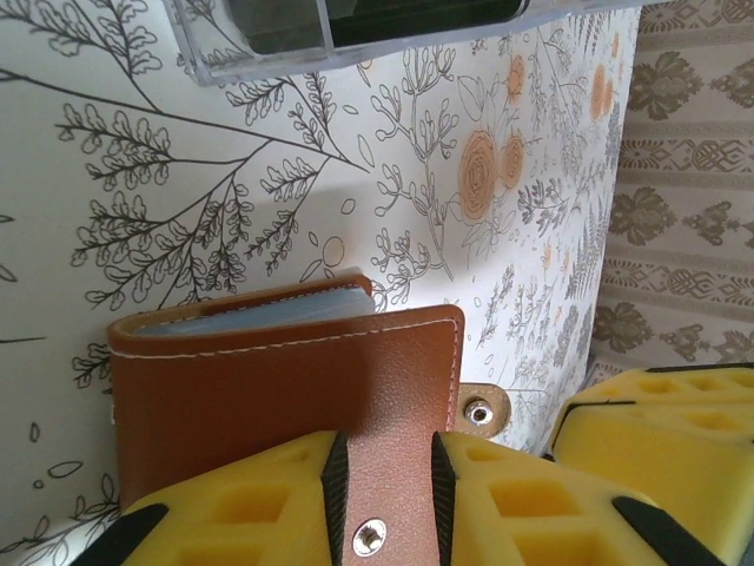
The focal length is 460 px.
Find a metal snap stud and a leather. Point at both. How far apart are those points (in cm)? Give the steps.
Metal snap stud: pixel (370, 535), depth ≈ 10.7 cm
Leather: pixel (203, 401), depth ≈ 8.3 cm
Offset in the image plane ≈ 4.8 cm
Depth offset = 10.7 - 8.3 = 2.4 cm
Straight-line distance = sqrt(offset in the image plane^2 + depth offset^2) = sqrt(4.8^2 + 2.4^2) = 5.4 cm
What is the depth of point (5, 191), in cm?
6.8
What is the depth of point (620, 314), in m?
0.568
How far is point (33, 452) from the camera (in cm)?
7.7
